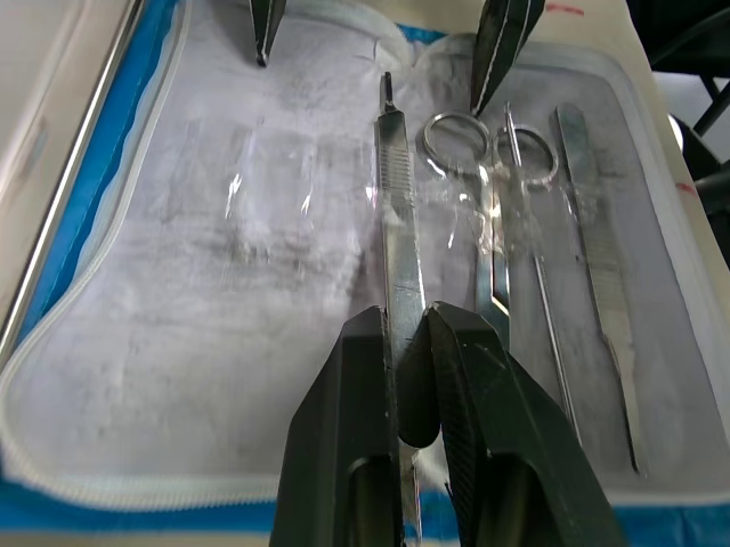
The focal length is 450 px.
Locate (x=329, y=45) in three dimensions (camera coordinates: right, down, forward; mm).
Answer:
(-13, -76, 148)

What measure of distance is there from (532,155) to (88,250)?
0.417ft

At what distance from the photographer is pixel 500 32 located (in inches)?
5.37

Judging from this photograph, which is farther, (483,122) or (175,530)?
(483,122)

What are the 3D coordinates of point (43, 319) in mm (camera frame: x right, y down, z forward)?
(-69, 10, 94)

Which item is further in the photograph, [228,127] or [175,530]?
[228,127]

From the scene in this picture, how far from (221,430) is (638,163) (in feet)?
0.48

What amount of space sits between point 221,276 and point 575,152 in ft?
0.38

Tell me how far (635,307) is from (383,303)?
0.223ft

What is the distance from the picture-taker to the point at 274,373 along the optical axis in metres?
0.10

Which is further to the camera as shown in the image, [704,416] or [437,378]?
[704,416]

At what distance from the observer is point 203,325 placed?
10.1 cm

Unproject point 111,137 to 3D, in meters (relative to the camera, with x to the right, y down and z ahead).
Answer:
(-0.068, -0.036, 0.117)

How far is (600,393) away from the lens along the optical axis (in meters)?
0.11

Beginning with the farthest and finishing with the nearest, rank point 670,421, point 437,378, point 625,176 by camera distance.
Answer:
point 625,176 → point 670,421 → point 437,378

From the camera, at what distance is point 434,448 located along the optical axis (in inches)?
3.52

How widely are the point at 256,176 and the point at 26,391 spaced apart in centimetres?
7.1

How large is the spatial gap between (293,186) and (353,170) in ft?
0.06

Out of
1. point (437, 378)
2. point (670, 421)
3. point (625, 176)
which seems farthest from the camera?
point (625, 176)

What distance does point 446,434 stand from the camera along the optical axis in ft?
0.24

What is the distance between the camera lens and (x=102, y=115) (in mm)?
119

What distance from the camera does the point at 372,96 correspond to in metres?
0.14

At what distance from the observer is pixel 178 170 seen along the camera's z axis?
0.385 feet
